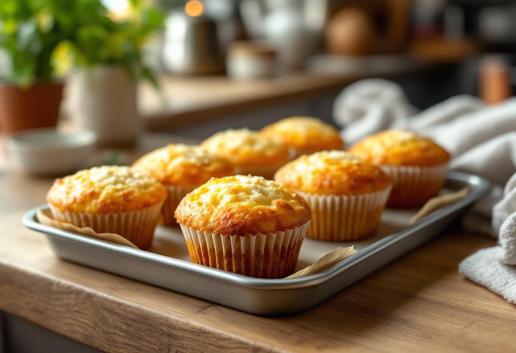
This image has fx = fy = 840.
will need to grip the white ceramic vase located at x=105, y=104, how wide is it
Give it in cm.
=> 9.1cm
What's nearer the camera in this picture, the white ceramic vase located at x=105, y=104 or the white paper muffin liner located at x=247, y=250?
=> The white paper muffin liner
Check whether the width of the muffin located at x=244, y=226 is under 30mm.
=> No
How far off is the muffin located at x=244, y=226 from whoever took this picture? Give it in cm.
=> 50.9cm
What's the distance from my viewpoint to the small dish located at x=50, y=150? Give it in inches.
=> 30.4in
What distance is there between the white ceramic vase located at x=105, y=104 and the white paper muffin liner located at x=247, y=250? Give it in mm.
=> 440mm
